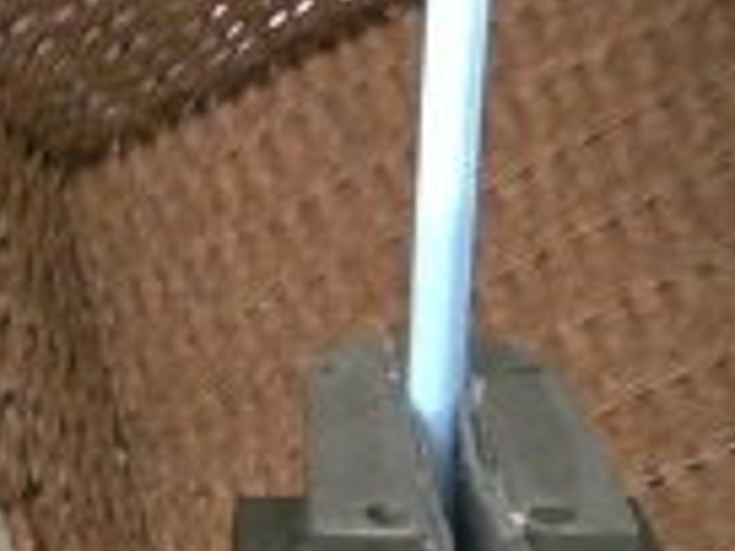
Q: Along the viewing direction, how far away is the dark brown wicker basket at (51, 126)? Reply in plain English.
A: In this image, the depth of the dark brown wicker basket at (51, 126) is roughly 39.9 centimetres.
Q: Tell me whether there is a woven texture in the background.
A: Yes, the background has a woven texture.
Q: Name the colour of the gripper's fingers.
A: Dark grey.
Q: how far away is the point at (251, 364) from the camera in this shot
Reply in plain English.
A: The z-distance from the camera to the point at (251, 364) is 37.1 centimetres.
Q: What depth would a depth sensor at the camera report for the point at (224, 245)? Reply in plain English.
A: The point at (224, 245) appears at a camera distance of 38.9 centimetres.
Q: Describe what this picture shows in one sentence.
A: A grey two-fingered gripper holds a thin, pale blue strip upright in front of a brown woven surface.
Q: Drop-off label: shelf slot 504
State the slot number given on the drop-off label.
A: The drop-off label gives slot 504.
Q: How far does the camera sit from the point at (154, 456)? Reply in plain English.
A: The distance from the camera to the point at (154, 456) comes out to 36.9 centimetres.
